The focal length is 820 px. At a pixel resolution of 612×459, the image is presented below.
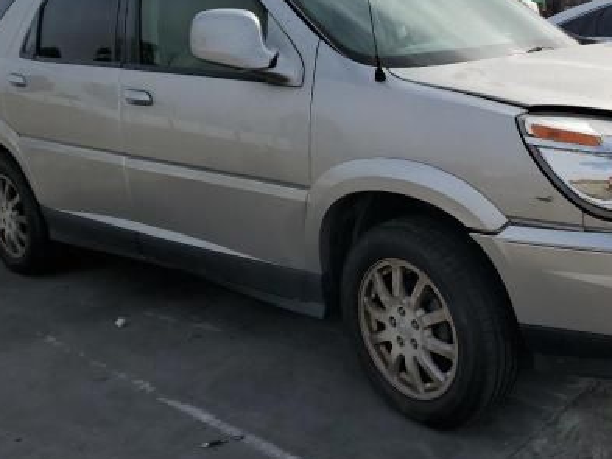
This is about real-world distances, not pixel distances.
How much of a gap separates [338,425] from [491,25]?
1.79 m

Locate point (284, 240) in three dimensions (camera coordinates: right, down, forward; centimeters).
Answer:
(-8, 4, 328)

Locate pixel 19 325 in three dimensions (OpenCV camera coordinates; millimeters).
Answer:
(-1422, 477, 4274)

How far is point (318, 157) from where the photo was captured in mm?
3008

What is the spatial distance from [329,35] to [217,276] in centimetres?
122

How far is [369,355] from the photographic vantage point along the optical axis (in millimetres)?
3109

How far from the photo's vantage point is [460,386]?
2.76 m

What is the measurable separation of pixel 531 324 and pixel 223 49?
58.1 inches

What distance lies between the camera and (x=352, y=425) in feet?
10.1

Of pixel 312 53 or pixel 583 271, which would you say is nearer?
pixel 583 271

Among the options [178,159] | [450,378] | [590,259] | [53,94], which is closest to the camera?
[590,259]

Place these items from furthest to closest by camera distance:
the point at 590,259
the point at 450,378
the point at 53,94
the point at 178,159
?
1. the point at 53,94
2. the point at 178,159
3. the point at 450,378
4. the point at 590,259

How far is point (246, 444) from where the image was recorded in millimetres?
3010

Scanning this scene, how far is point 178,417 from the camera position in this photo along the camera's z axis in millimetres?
3239

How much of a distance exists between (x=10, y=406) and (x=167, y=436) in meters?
0.74

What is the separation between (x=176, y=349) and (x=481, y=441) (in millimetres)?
1563

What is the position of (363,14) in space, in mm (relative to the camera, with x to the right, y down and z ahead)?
(224, -841, 3160)

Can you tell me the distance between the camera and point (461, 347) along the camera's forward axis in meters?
2.69

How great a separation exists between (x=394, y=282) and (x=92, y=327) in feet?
6.17

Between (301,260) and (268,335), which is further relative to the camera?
(268,335)

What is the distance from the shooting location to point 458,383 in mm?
2759

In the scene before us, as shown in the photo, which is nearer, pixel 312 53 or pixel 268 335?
pixel 312 53

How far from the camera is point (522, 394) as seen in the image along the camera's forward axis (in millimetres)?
3161
